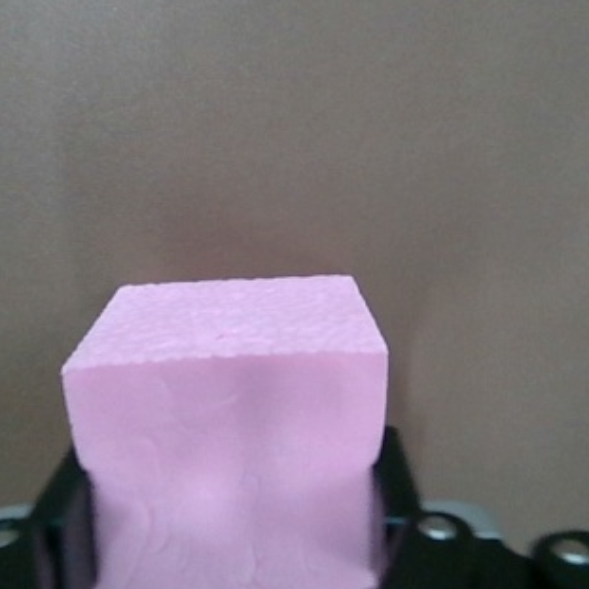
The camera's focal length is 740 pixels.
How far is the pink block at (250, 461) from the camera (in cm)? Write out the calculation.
Real span ≈ 5.2 cm
Edges: (80, 461), (372, 461)
Span in pixels = 372 - 80 = 292 px
Distance = focal length · real span / span in pixels = 740 · 5.2 / 292 = 13.2 cm
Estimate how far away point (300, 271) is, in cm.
19.1
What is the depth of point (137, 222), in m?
0.187
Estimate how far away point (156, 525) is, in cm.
13.3
